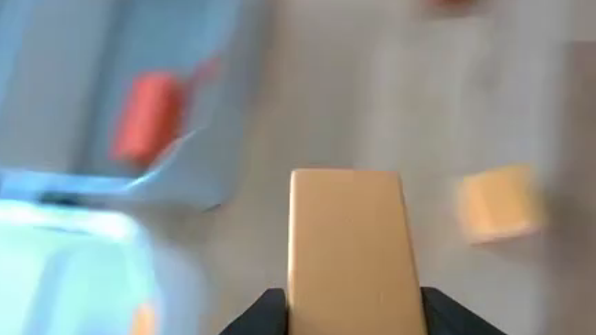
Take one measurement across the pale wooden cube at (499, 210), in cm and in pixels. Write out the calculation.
Actual size ≈ 3.4 cm
Edge pixels: (492, 169), (505, 237)
Size in the image = √((505 − 492)² + (237 − 169)²) = 69 px
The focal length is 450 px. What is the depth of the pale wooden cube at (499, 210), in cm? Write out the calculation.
Distance from the camera = focal length × actual size ÷ size in the image = 450 × 3.4 ÷ 69 = 22.2 cm
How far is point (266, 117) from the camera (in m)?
0.299
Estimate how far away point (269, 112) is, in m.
0.299
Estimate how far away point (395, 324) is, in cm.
9.2
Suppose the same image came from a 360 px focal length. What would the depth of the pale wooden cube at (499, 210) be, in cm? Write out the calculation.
Distance from the camera = focal length × actual size ÷ size in the image = 360 × 3.4 ÷ 69 = 17.7 cm
